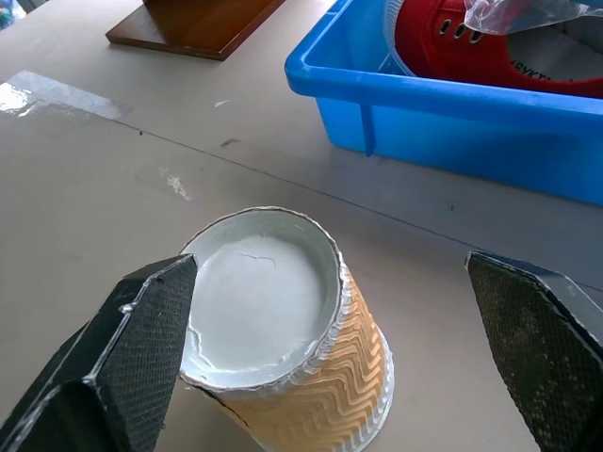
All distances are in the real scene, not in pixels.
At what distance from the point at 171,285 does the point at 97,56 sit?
0.421 metres

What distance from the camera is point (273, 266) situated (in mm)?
110

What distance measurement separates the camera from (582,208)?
183 millimetres

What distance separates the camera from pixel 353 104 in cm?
19.1

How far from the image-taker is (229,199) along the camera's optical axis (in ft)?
0.782

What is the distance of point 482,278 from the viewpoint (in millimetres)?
92

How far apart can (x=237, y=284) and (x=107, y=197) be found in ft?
0.659

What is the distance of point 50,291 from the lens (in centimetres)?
22.8

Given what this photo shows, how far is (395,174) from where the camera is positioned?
22.1 cm

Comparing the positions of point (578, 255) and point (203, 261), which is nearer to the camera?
point (203, 261)

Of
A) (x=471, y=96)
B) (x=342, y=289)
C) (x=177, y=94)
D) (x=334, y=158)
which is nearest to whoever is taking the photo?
(x=342, y=289)

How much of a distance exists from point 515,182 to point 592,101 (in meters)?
0.065

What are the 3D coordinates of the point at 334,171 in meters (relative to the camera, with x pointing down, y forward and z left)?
(-0.034, 0.231, -0.024)

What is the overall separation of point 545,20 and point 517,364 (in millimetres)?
155

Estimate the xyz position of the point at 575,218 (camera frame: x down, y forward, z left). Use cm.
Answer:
(-0.4, 18.1, -13.7)

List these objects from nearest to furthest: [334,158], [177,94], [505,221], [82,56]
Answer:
[505,221]
[334,158]
[177,94]
[82,56]

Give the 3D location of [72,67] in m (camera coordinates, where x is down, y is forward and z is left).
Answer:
(-0.174, 0.400, 0.245)

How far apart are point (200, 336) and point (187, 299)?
11 millimetres

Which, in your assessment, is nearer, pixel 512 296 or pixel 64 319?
pixel 512 296

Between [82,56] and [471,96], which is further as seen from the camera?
[82,56]

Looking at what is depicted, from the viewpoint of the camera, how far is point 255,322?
0.101m

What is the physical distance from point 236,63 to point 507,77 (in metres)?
0.226

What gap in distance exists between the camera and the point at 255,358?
3.75 inches
